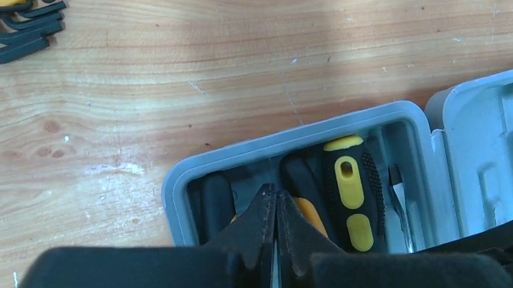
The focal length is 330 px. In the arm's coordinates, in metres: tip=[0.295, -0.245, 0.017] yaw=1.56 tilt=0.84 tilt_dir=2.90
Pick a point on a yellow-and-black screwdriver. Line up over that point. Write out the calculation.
Yellow-and-black screwdriver: at (353, 194)
Spot straight below the gripper: (269, 192)
Error right in the image ≈ 0.030 m
Error up in the image ≈ 0.003 m
Image right, in the arm's axes = (cos(yaw), sin(yaw)) = (cos(1.56), sin(1.56)) = (0.011, 1.000)
Image up, in the arm's axes = (-sin(yaw), cos(yaw)) = (-1.000, 0.011)
Move = error right × image right + error up × image up = 0.030 × (0.011, 1.000) + 0.003 × (-1.000, 0.011) = (-0.003, 0.030) m
Goal = tip + move = (0.295, -0.245) + (-0.003, 0.030) = (0.292, -0.215) m
Length of the move = √((-0.003)² + 0.030²) = 0.030 m
Lined up before moving (within 0.02 m)? 0.030 ≥ 0.02, so no
